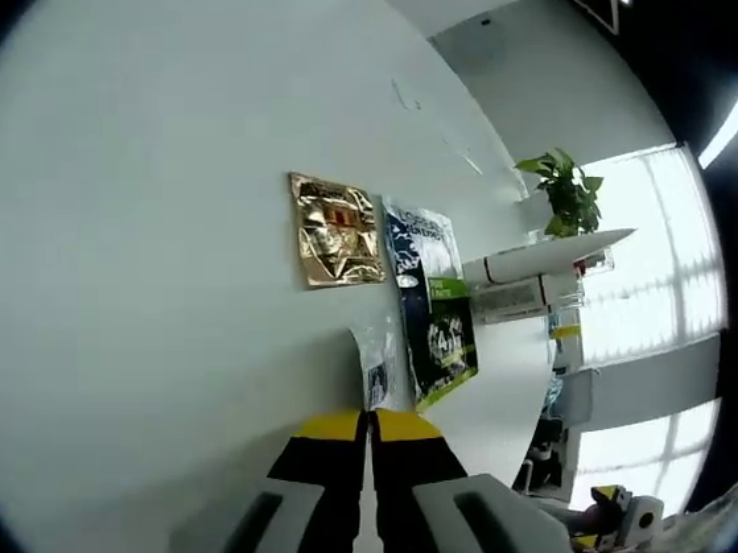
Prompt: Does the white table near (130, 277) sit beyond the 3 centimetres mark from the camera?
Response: yes

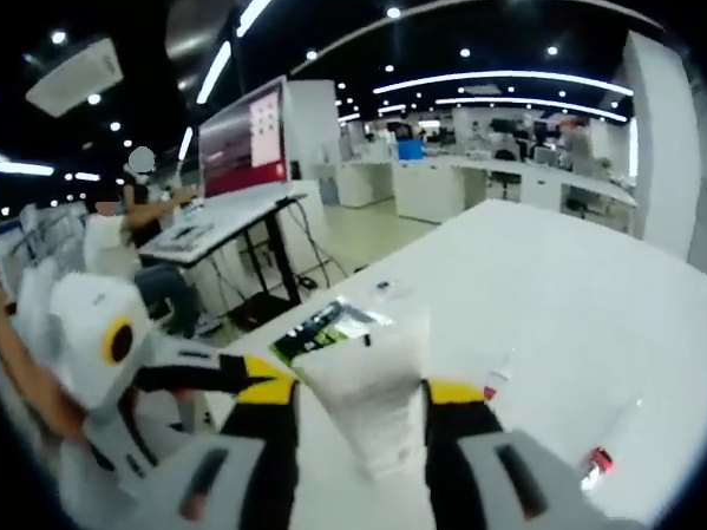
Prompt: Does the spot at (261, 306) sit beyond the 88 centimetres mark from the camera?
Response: yes

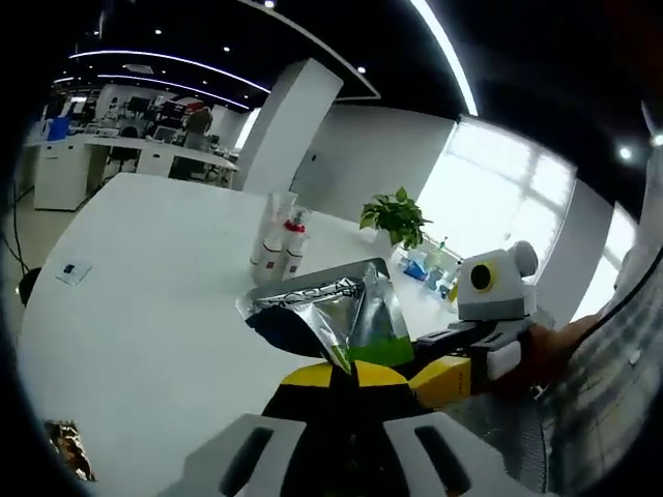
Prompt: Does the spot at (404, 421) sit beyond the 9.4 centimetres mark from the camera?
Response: no

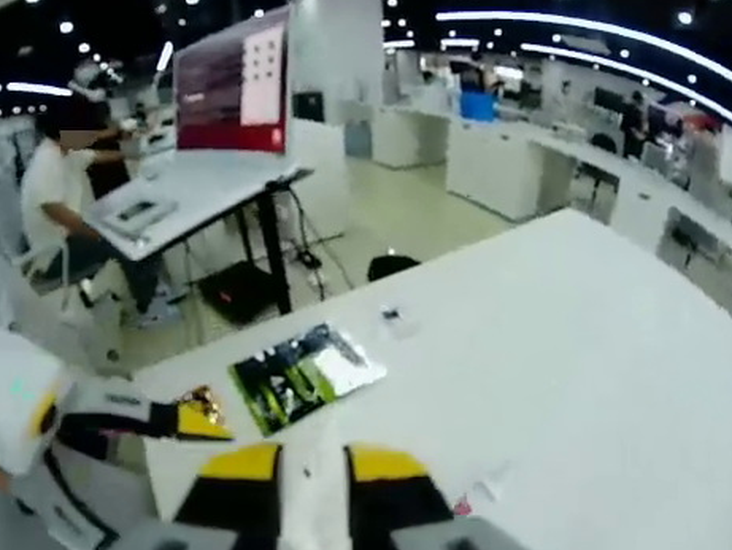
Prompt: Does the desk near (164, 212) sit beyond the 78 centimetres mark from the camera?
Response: no

